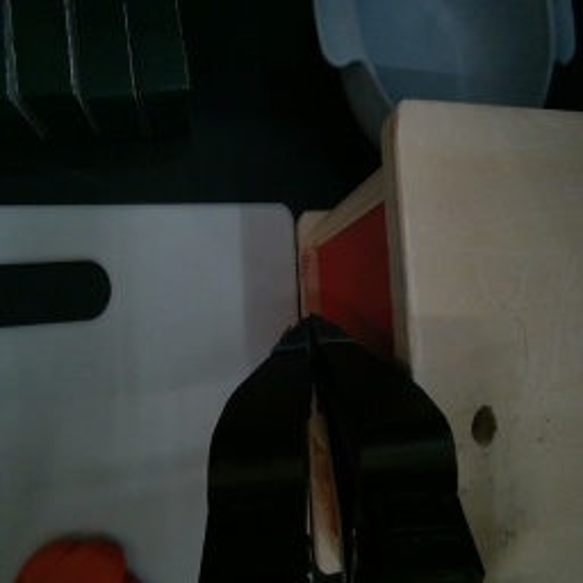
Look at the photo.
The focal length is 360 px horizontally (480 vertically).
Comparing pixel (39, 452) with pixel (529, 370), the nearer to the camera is pixel (529, 370).
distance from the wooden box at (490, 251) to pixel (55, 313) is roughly 0.189 meters
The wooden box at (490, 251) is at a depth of 0.106 meters.
